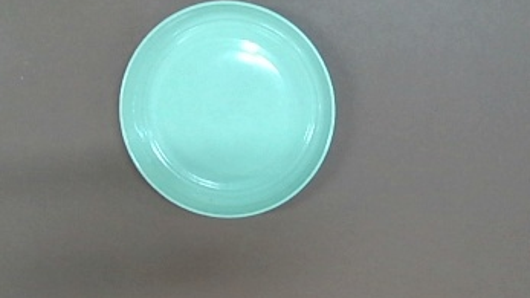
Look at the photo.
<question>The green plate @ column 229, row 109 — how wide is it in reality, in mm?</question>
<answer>Something like 198mm.</answer>
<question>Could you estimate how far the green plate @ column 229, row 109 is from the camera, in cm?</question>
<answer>It's about 56.2cm away.</answer>
